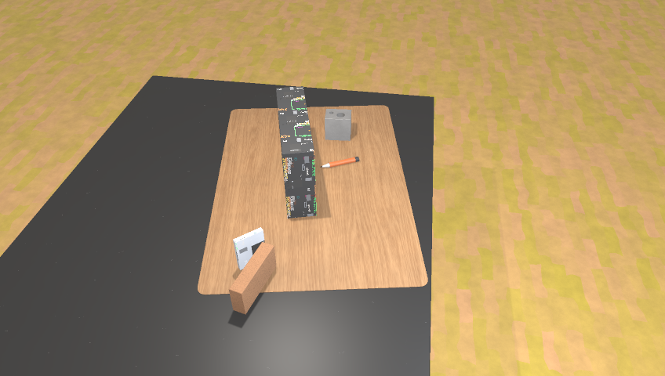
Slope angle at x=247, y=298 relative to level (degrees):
90°
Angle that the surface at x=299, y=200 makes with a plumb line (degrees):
0°
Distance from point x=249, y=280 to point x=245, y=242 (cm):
8.5cm
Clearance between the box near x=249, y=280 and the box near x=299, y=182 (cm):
12.8cm
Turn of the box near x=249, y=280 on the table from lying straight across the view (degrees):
67°
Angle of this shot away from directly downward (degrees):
49°
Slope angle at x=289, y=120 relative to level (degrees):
0°
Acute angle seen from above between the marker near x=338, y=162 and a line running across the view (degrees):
19°
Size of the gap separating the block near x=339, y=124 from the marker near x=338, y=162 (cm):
7.8cm
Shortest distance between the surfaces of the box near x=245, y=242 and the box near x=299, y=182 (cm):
11.0cm
